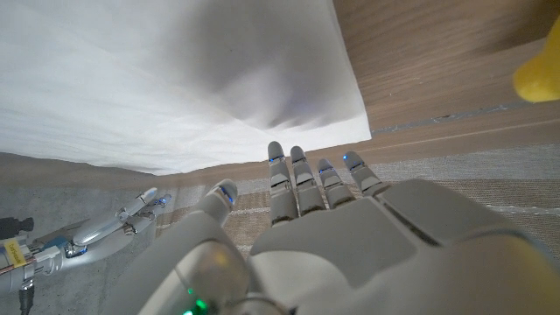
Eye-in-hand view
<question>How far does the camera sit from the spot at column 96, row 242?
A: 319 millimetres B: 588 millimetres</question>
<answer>A</answer>
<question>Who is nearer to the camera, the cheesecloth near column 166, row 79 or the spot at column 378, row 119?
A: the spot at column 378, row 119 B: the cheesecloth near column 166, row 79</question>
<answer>B</answer>
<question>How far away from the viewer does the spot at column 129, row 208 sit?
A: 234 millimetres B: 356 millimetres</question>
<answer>B</answer>
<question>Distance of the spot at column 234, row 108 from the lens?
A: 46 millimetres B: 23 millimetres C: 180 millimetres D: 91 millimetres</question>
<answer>C</answer>
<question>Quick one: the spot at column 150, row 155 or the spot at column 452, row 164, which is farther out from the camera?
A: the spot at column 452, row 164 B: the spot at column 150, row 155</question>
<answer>A</answer>
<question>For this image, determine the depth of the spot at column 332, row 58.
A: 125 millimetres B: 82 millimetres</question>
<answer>A</answer>
